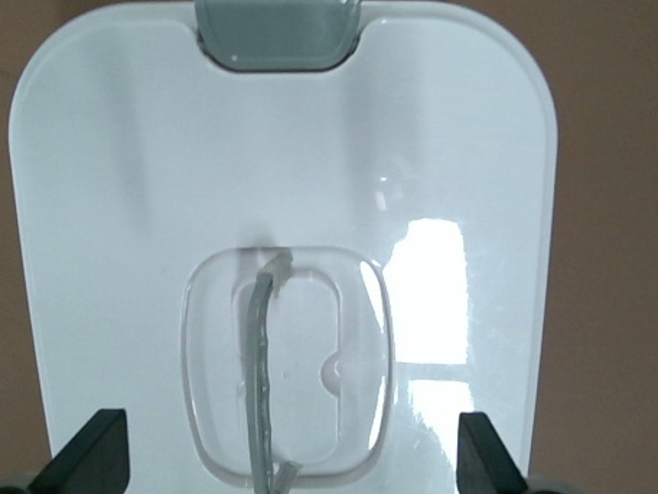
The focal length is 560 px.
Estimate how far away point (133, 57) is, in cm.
22.2
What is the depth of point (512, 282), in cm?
25.0
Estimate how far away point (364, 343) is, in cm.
25.8
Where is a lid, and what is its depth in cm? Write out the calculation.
Location: (286, 263)
Edges: (27, 285), (544, 280)
Apparent span = sqrt((544 - 27)^2 + (285 - 280)^2) = 517 px
Real span: about 23.0 cm
Distance from the camera = focal length * real span / apparent span = 560 * 23.0 / 517 = 24.9 cm
